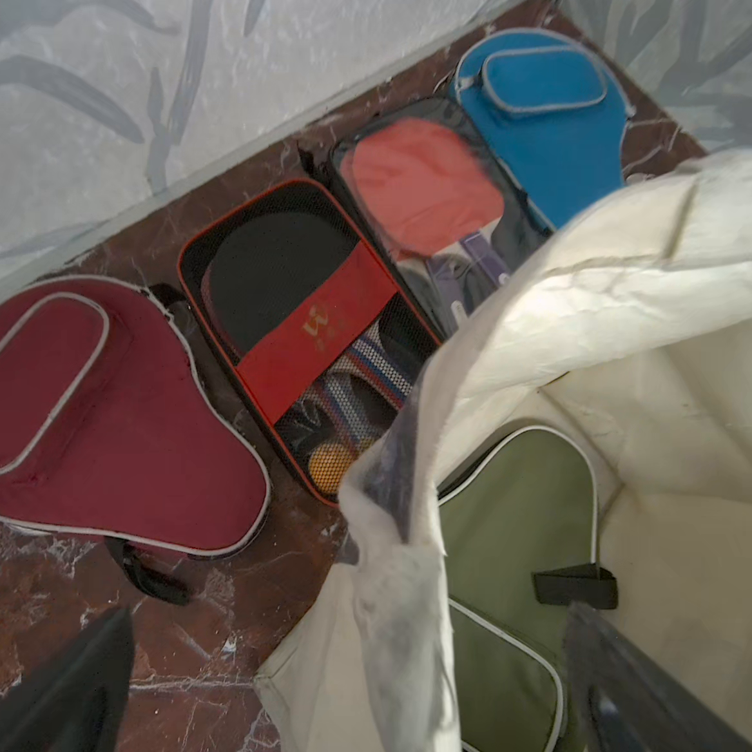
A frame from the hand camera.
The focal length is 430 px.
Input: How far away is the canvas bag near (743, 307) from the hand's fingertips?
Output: 0.182 m.
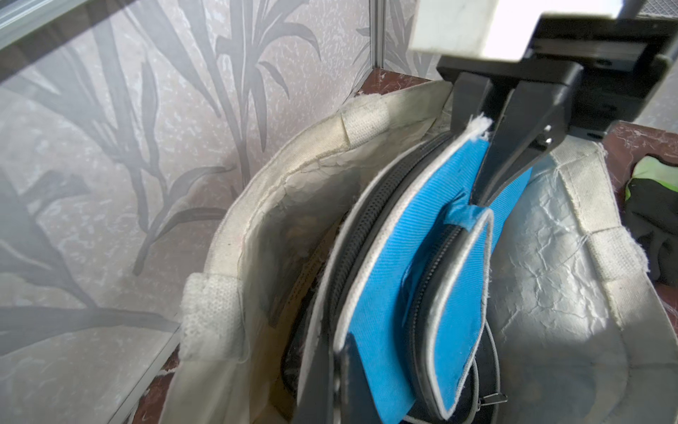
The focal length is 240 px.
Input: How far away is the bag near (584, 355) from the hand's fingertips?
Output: 0.251 m.
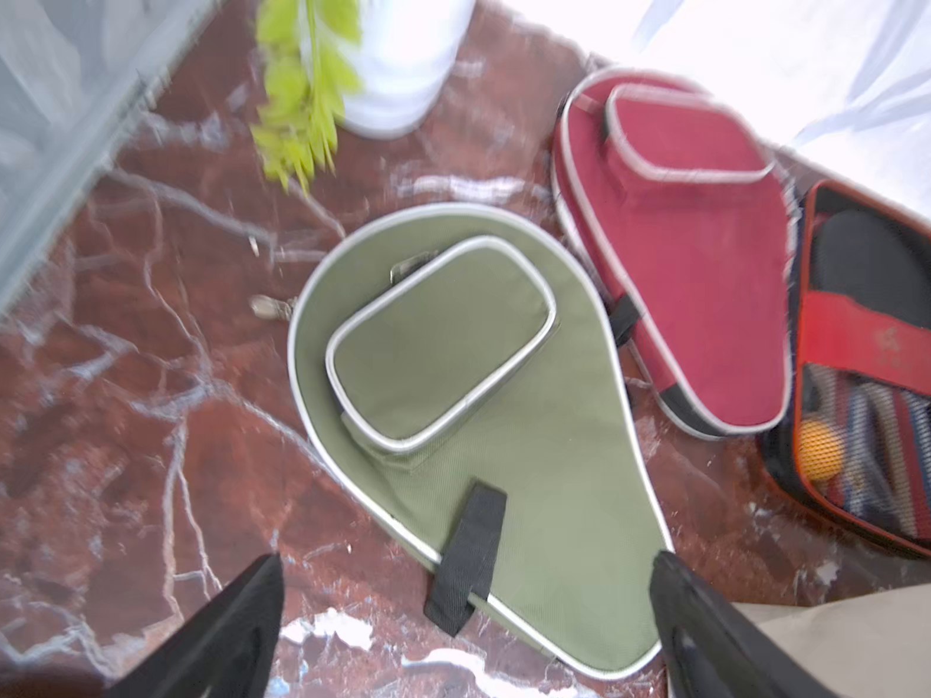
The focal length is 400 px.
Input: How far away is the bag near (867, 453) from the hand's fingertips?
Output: 0.351 m.
